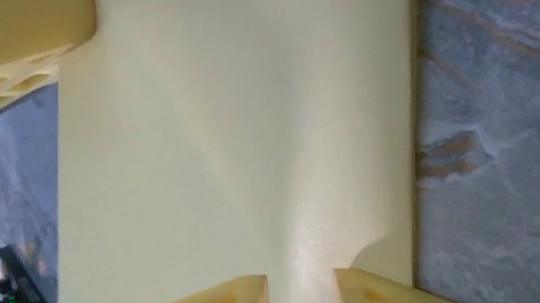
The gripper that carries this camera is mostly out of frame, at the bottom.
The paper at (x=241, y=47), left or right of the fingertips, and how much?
Left 1.1 cm
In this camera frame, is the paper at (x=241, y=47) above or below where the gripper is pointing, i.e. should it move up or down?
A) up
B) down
A
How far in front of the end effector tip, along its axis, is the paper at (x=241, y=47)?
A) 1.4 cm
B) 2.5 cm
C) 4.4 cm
B
